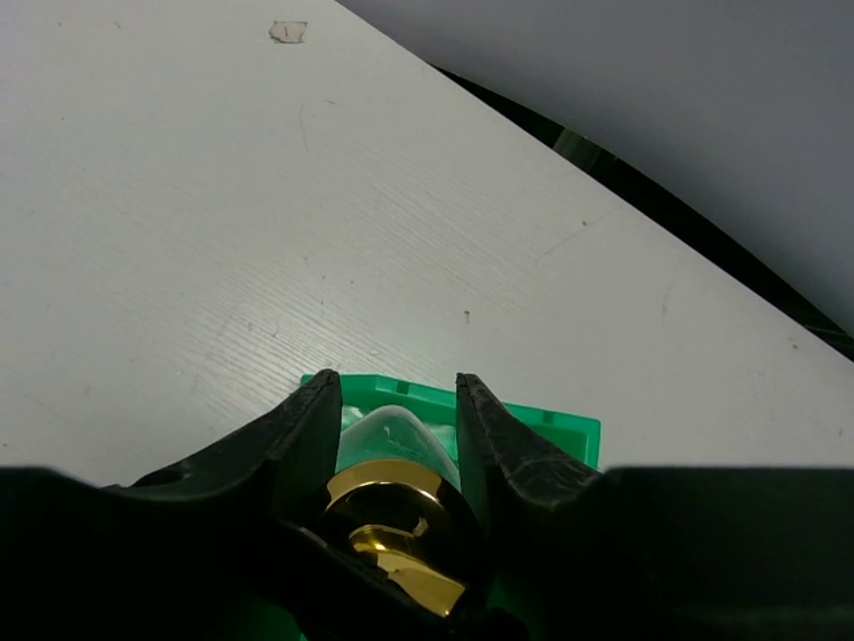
- Along the gripper's pointing direction, how far is the fingertip plane from the green tray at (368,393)? (Unit: mm) Roughly is fine. Digits only.
= 79
- hmm, the green tray... left of my hand or right?
= left
